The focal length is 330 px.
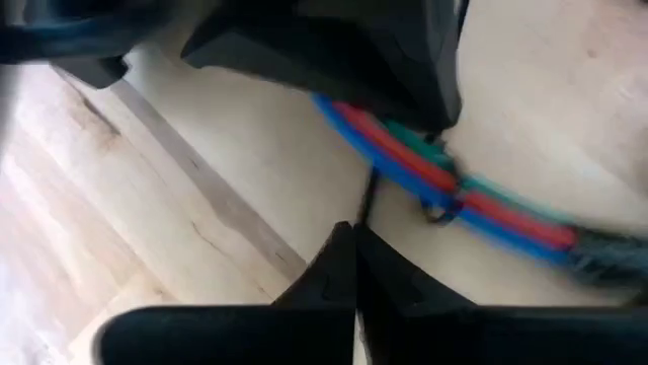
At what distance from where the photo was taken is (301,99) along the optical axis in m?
0.122

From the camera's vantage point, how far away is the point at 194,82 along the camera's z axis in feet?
0.420

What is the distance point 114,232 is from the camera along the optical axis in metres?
0.126

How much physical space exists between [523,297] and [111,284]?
148 mm

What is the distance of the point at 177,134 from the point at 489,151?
0.377 ft

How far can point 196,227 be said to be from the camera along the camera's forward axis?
0.122 m

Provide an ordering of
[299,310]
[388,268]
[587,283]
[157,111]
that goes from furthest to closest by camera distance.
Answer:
[157,111] → [587,283] → [388,268] → [299,310]

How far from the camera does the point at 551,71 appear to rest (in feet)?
0.367

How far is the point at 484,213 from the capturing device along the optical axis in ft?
0.329

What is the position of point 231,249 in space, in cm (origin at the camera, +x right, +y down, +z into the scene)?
(-3.5, 2.3, 12.0)

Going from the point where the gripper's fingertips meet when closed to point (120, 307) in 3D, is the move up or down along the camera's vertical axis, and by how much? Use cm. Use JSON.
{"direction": "down", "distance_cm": 2.7}

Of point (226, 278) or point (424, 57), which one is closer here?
point (424, 57)

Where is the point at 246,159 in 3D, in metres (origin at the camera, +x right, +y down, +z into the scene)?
(-0.030, -0.010, 0.122)

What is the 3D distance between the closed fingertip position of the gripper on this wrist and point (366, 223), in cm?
0.9

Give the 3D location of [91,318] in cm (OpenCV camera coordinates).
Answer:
(-9.0, 5.1, 12.4)

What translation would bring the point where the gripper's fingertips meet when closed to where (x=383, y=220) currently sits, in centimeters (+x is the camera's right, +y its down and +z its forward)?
(1.0, -0.7, 0.5)

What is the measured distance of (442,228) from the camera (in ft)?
0.367

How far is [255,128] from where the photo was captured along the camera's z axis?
12.3 centimetres

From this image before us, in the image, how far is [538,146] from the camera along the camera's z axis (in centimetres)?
11.0

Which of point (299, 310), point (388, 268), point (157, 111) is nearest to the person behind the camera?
point (299, 310)

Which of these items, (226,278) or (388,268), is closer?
(388,268)

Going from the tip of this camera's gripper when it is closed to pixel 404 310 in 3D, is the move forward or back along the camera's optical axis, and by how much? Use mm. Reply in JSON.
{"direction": "back", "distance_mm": 51}

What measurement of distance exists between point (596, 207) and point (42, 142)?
0.210m

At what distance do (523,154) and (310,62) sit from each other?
0.078 m

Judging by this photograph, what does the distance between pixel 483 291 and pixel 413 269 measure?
5.1 centimetres

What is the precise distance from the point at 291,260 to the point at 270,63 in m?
0.066

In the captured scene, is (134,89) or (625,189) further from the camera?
(134,89)
